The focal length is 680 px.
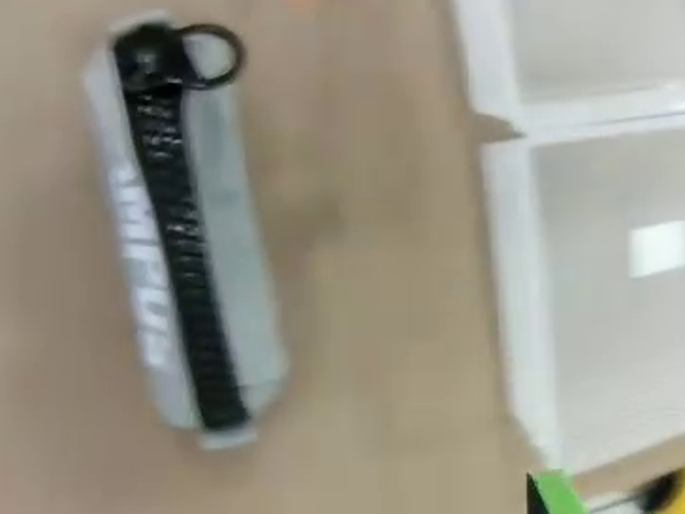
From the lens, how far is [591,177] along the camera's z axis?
448 mm

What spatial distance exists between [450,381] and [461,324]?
40 millimetres

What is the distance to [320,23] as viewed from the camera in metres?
0.39

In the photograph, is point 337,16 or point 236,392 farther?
point 337,16

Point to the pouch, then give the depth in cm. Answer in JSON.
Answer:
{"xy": [187, 226], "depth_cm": 30.0}

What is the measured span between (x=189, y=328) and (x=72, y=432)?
0.497 feet

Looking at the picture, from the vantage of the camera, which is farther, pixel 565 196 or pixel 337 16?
pixel 565 196

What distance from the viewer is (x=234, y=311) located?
39.7cm

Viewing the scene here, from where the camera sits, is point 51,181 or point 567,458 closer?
point 51,181

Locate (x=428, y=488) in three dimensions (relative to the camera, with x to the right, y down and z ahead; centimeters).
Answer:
(6.2, 16.4, 46.6)

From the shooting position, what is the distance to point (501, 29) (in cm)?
34.1

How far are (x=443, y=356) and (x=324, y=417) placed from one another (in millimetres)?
88

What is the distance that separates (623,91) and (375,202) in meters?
0.20

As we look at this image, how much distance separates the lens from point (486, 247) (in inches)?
17.36

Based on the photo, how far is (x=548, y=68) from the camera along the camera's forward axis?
0.42 m

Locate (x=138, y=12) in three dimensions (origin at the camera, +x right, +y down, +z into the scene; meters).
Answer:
(-0.115, -0.141, 0.362)

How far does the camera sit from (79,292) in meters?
0.39

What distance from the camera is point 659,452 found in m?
0.51
